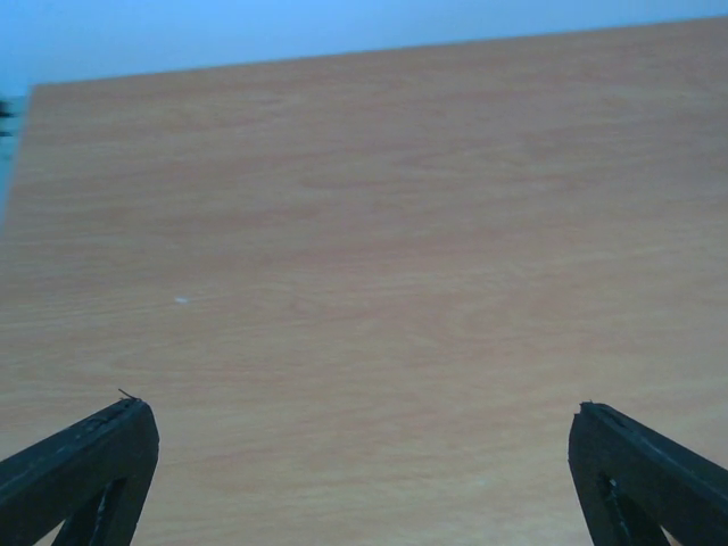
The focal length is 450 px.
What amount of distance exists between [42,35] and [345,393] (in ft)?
1.712

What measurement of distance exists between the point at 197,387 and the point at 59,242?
221mm

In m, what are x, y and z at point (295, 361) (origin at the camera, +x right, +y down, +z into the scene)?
(-0.059, 0.083, 0.406)

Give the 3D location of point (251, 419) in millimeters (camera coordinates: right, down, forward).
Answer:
(-94, 130, 387)

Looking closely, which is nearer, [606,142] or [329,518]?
[329,518]

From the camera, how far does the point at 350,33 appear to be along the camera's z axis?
0.545 m

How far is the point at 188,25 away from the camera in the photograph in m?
0.509

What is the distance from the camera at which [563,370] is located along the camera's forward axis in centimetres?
39.8

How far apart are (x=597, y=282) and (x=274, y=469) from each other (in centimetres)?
34.4

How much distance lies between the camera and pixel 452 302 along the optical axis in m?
0.425

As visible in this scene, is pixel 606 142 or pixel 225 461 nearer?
pixel 225 461

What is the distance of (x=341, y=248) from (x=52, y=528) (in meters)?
0.390

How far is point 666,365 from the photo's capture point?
39.7 cm

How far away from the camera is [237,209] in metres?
0.470

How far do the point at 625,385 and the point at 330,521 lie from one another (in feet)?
0.918

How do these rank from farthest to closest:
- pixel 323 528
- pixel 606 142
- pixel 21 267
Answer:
pixel 606 142, pixel 21 267, pixel 323 528

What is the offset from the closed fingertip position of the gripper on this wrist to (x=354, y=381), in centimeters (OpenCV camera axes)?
(-0.6, 6.6, 30.2)

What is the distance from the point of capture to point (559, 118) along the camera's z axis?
50.8 centimetres

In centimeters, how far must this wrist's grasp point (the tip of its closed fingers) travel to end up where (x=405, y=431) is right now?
30.6

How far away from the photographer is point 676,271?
0.432 metres

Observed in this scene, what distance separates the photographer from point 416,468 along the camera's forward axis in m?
0.369

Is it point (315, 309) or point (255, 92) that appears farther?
point (255, 92)

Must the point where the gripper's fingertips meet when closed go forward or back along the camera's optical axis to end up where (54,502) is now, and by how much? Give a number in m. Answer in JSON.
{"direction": "back", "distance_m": 0.030}

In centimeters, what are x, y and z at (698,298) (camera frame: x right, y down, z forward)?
(32.3, 2.8, 42.1)

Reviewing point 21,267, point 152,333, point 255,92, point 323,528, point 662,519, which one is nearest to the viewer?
point 662,519

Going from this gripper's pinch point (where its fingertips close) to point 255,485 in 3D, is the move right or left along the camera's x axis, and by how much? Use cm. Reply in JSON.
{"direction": "left", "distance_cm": 8.8}

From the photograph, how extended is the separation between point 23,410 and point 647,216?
2.059 feet
